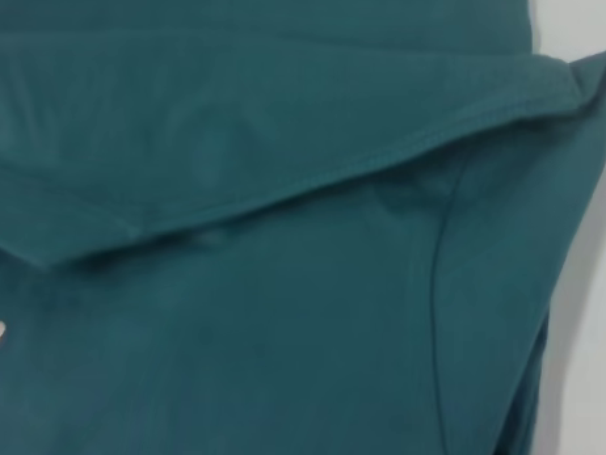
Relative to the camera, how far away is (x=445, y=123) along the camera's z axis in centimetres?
24.9

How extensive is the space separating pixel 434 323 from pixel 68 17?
0.595 ft

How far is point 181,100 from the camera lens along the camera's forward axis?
259mm

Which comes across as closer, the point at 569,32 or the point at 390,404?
the point at 390,404

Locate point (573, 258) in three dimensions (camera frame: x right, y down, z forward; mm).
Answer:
(85, 10, 253)

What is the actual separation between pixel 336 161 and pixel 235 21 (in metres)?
0.084

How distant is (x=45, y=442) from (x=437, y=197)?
0.137 metres

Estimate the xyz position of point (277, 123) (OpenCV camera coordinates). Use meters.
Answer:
(-0.008, -0.033, 0.255)

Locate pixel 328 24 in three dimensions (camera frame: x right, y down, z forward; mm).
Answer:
(9, -76, 294)

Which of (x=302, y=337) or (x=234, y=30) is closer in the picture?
(x=302, y=337)

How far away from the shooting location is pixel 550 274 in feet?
0.775

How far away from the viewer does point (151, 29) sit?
29.8 centimetres

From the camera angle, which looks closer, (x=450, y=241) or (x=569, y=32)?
(x=450, y=241)

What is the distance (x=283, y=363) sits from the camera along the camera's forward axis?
22.9 cm

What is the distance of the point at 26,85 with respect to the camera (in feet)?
0.860

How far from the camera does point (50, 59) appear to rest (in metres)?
0.266

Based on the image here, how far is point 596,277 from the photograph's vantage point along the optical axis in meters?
0.250

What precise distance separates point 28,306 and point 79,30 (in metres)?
0.113

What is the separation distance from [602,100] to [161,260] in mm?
151

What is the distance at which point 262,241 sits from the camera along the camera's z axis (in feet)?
0.813

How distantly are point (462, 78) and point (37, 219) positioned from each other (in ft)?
0.468
